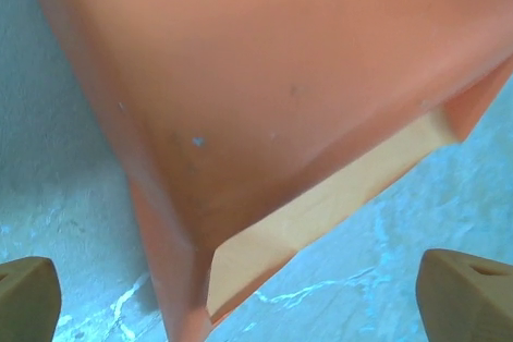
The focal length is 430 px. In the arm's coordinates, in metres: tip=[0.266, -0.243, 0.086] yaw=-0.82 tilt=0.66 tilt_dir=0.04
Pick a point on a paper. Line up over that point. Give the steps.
Paper: at (290, 22)
Where the gripper would land: (153, 219)
Error right in the image ≈ 0.009 m
Error up in the image ≈ 0.056 m
Image right, in the arm's axes = (cos(yaw), sin(yaw)) = (cos(-0.82), sin(-0.82)) = (0.682, -0.731)
Image up, in the arm's axes = (-sin(yaw), cos(yaw)) = (0.731, 0.682)
Move = error right × image right + error up × image up = 0.009 × (0.682, -0.731) + 0.056 × (0.731, 0.682) = (0.047, 0.032) m
Target = tip + move = (0.266, -0.243) + (0.047, 0.032) = (0.313, -0.211) m
Distance to move = √(0.047² + 0.032²) = 0.057 m
Lined up to begin with (within 0.02 m)? 0.057 ≥ 0.02, so no
